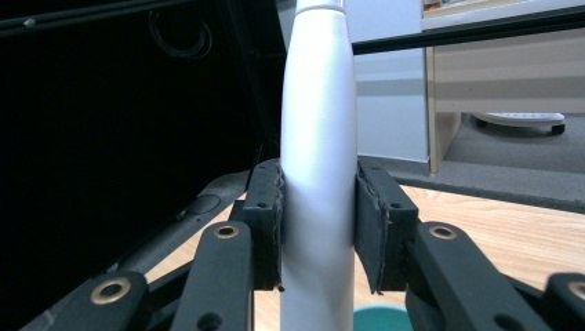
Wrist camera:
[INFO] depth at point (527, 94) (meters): 1.121
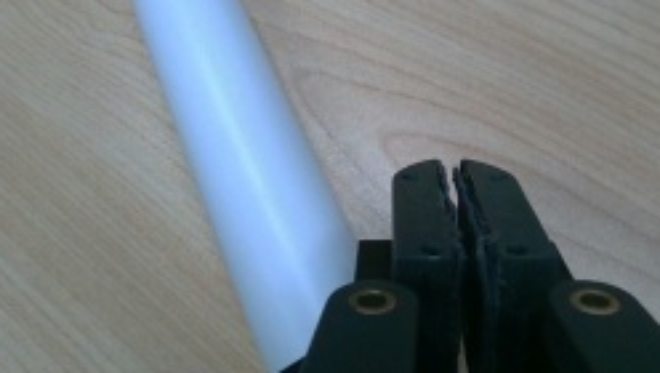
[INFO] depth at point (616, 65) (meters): 0.131
